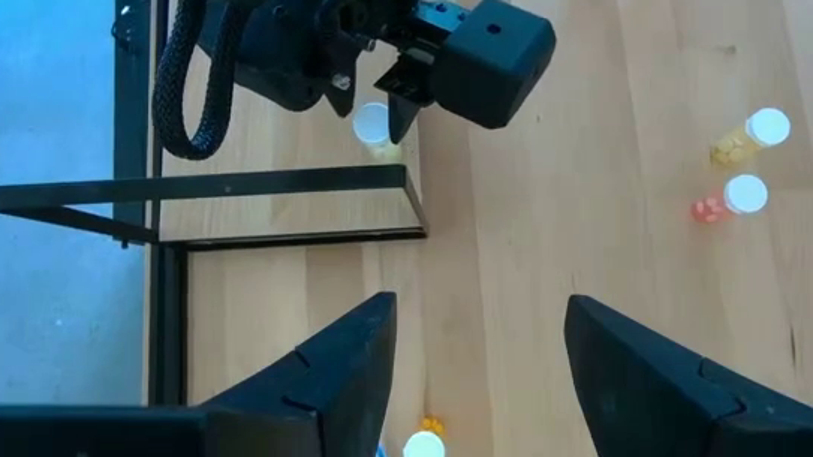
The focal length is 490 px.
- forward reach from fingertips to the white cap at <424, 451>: 15.8 centimeters.
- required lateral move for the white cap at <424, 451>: Left.
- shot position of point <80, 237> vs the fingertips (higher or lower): Higher.
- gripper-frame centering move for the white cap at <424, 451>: Left: 2.1 centimeters, down: 19.4 centimeters.
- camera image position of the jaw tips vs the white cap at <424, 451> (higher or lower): Higher.
